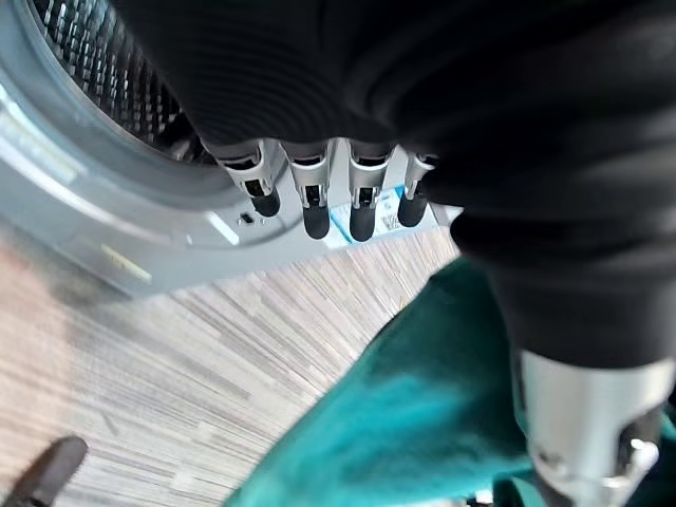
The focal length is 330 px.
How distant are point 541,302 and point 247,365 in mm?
896

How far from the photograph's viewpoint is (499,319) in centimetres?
11.5

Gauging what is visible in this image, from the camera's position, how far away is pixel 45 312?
0.540m

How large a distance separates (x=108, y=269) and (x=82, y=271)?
0.128 feet

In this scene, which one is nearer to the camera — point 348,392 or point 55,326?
point 348,392

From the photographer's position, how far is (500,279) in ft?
0.241

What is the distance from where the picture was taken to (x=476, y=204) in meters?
0.066

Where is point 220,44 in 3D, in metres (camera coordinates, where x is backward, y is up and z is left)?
(-0.061, 0.042, 0.023)

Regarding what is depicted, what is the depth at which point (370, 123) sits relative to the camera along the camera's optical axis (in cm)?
7.7

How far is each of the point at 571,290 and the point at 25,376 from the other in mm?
710

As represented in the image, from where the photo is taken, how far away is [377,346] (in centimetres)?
13.0

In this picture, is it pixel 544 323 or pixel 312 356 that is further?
pixel 312 356

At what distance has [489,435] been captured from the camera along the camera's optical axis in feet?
0.383

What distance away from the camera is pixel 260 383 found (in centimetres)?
90.6

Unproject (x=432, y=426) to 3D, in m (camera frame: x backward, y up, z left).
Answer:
(-0.124, -0.057, -0.033)

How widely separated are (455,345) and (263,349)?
2.897 ft

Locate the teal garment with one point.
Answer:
(421,413)

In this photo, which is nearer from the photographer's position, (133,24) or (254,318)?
(133,24)
